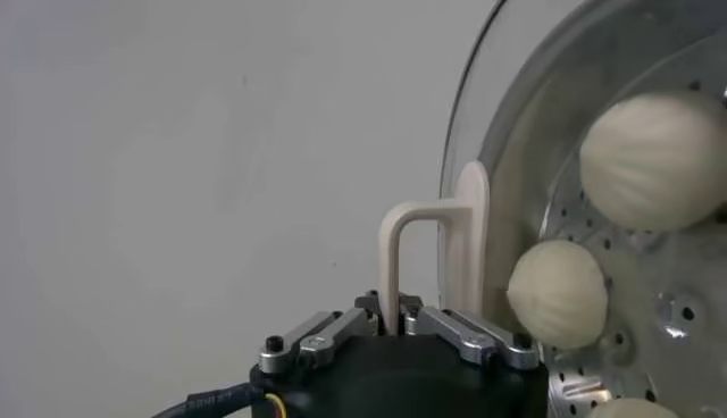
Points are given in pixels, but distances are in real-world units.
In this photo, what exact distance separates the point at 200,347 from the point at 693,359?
0.528 meters

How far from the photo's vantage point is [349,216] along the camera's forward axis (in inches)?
20.04

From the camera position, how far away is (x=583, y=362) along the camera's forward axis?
0.271 meters

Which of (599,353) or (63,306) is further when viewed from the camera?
(63,306)

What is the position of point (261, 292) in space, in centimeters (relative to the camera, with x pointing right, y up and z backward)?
(-14.0, -10.6, -51.5)

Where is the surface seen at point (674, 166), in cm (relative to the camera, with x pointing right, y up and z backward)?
(15.8, 2.5, -18.9)

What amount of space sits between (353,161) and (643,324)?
0.356m

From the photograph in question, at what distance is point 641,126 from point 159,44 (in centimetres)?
50.1

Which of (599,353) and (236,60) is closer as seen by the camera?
(599,353)

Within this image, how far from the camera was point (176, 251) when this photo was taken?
0.497 meters

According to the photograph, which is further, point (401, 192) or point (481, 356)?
point (401, 192)

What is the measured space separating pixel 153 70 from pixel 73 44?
9.6 cm

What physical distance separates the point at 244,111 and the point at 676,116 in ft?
1.408

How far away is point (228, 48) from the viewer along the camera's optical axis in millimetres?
460

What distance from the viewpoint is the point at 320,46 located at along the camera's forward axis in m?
0.469

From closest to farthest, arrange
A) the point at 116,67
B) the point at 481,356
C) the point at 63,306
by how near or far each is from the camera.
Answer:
the point at 481,356, the point at 116,67, the point at 63,306

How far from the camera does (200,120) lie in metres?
0.473

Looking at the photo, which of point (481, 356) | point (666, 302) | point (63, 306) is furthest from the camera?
point (63, 306)

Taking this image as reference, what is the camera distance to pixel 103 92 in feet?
1.510

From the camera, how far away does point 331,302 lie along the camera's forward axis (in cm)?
52.7

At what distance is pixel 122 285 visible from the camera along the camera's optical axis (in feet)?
1.640

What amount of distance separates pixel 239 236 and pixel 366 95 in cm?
25.0

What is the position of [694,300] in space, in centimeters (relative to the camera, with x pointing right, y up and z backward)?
(17.3, -4.5, -19.5)
